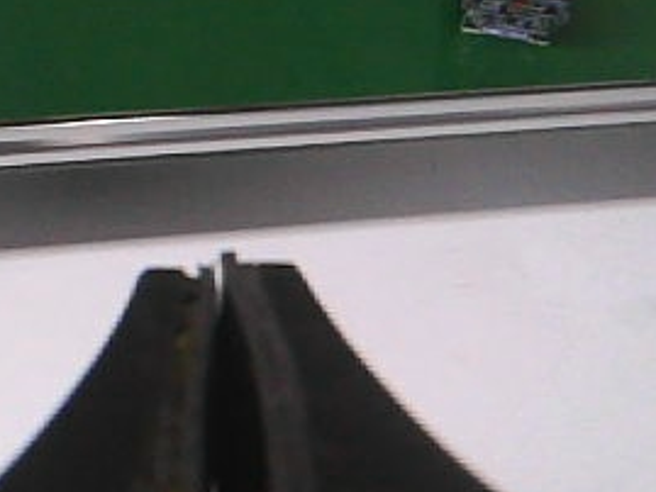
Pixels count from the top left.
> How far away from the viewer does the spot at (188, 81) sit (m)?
0.380 meters
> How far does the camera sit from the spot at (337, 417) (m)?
0.090 meters
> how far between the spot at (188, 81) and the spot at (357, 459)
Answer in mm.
307 millimeters
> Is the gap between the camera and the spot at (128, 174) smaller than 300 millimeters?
Nope
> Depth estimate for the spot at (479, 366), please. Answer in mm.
427 millimeters
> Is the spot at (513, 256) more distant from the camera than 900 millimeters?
Nope
